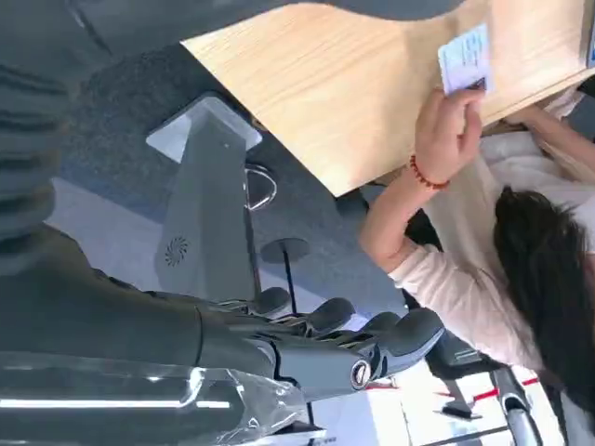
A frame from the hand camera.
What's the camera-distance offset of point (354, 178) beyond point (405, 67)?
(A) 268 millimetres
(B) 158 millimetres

B

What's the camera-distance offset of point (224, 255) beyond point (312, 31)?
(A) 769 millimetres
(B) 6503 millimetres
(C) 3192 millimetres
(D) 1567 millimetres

A

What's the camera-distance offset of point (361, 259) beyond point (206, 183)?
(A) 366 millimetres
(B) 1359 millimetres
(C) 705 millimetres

B

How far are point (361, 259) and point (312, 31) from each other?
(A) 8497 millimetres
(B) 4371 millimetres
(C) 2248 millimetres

C

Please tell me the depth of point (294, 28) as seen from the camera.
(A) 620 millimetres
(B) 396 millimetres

B

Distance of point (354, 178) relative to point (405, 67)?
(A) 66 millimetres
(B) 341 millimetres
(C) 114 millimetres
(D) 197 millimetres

D

